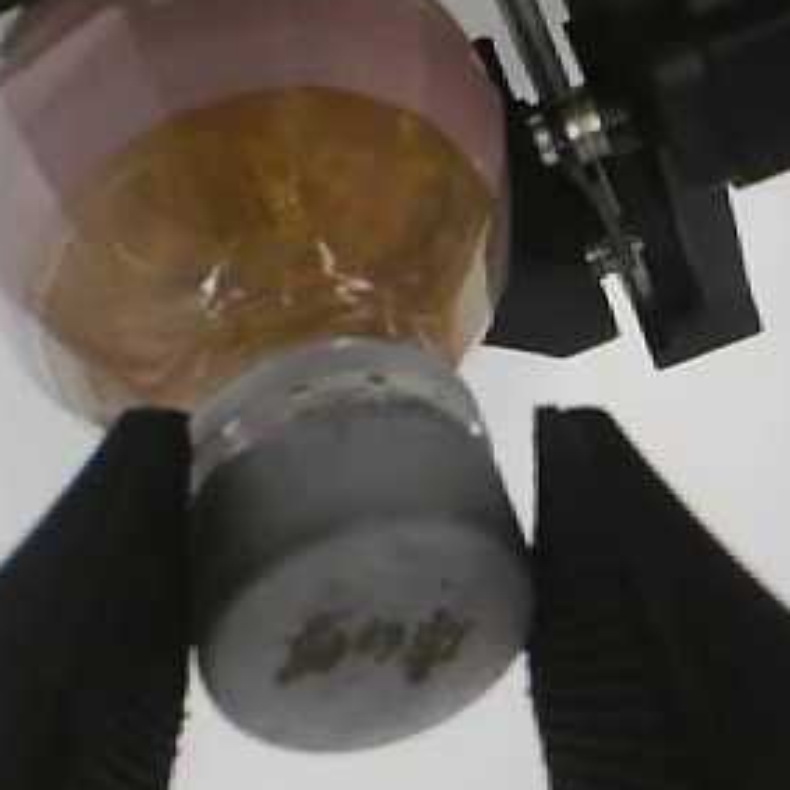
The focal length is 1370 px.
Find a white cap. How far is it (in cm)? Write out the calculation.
Position in the image: (353, 590)
Endpoints: (316, 343), (386, 742)
Span in pixels = sqrt((386 - 316)**2 + (742 - 343)**2) = 405 px
Real span ~ 3.5 cm
Depth = focal length * real span / span in pixels = 1370 * 3.5 / 405 = 11.8 cm
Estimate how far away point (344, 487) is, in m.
0.11
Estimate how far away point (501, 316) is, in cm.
19.5
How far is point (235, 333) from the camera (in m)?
0.13
